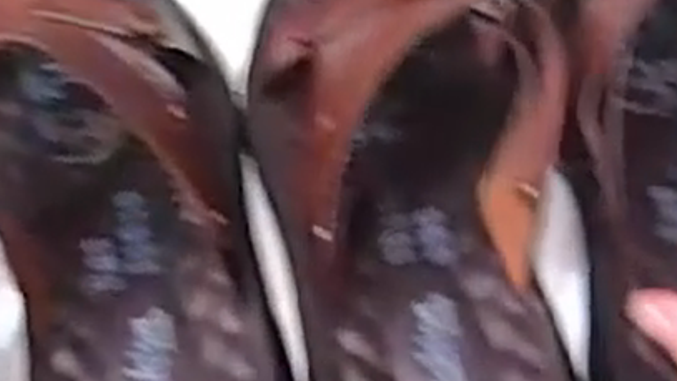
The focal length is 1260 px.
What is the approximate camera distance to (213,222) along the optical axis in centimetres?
43.0

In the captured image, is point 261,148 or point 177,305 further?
point 261,148

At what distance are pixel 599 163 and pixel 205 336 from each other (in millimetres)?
149

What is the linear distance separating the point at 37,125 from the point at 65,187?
0.111 ft

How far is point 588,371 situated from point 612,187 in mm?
70

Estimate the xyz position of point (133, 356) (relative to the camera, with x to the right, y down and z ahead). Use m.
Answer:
(-0.071, 0.058, 0.438)

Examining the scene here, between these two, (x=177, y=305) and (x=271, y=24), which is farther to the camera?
(x=271, y=24)

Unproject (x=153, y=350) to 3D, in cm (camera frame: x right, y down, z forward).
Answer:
(-6.4, 5.5, 43.9)

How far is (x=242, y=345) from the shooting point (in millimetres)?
436

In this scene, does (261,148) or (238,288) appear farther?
(261,148)

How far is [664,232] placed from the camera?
17.85 inches

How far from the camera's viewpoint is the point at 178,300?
448 mm

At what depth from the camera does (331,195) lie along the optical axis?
415mm

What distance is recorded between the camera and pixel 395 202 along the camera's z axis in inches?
19.06

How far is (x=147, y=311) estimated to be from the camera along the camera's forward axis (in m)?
0.45

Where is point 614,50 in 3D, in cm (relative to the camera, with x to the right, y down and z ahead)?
(9.3, -4.7, 42.1)

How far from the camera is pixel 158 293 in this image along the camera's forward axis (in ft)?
1.48

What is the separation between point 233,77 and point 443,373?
185 mm

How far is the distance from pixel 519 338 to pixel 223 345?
10.2 centimetres

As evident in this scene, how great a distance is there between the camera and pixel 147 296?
44.9cm

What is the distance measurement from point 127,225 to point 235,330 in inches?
2.93
